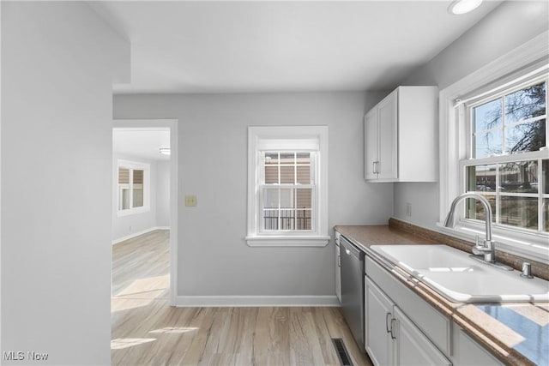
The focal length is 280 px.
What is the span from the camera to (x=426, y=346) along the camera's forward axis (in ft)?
4.11

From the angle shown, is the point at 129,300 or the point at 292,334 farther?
the point at 129,300

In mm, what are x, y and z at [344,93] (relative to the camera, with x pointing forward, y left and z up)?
(3145, -799, 1029)

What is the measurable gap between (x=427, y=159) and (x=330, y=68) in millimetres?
1152

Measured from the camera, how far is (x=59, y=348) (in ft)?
4.39

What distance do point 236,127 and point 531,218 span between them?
2.62 m

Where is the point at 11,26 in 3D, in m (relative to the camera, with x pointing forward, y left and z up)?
(1.10, 1.05, 0.63)

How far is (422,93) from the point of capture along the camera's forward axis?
223cm

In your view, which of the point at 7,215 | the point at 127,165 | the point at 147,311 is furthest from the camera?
the point at 127,165

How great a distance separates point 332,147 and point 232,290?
6.55ft

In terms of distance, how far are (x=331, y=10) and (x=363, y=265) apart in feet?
5.76

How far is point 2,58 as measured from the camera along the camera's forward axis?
105 centimetres

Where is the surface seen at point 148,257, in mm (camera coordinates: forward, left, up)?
(5348, 2441, -1450)

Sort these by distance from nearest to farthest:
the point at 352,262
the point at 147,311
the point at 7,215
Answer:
the point at 7,215 < the point at 352,262 < the point at 147,311

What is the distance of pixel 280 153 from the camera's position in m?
3.31

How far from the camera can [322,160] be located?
3156 millimetres

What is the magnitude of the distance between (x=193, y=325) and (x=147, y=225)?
641 centimetres

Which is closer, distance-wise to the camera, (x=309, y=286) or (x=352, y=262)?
(x=352, y=262)

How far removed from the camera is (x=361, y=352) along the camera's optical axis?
2.22 meters

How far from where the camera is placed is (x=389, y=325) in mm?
1657

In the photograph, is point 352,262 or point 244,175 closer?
point 352,262

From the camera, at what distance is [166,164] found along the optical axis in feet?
29.8

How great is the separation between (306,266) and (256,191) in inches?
40.8
